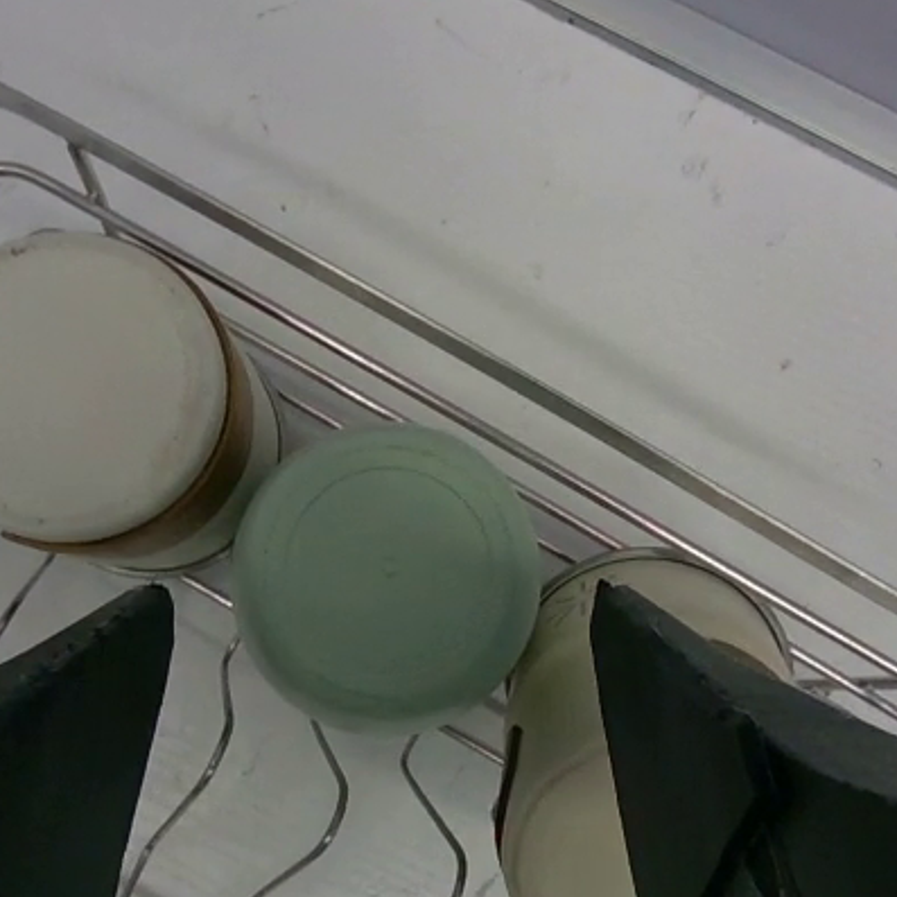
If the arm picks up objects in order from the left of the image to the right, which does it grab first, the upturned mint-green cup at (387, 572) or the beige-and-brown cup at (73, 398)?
the beige-and-brown cup

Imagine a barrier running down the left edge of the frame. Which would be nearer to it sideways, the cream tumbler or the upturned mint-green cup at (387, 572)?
the upturned mint-green cup

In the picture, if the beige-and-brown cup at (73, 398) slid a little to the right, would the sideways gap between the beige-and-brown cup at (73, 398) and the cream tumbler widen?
no

